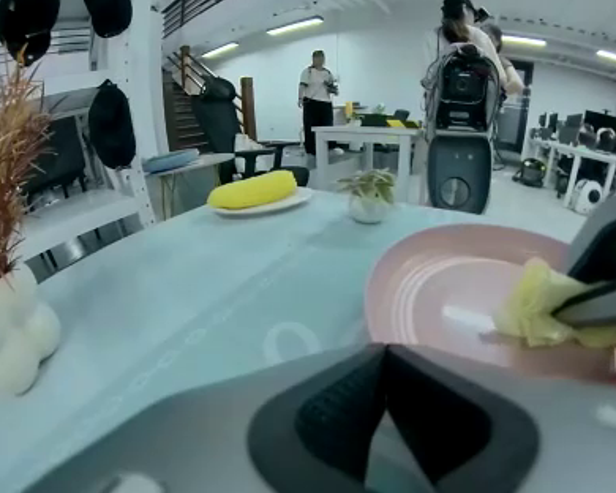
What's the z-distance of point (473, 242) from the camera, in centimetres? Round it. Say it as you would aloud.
Twenty-two centimetres
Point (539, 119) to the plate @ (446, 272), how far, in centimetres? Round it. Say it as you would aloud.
Five hundred thirty-four centimetres
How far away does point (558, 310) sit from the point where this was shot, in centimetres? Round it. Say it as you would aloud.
Eleven centimetres
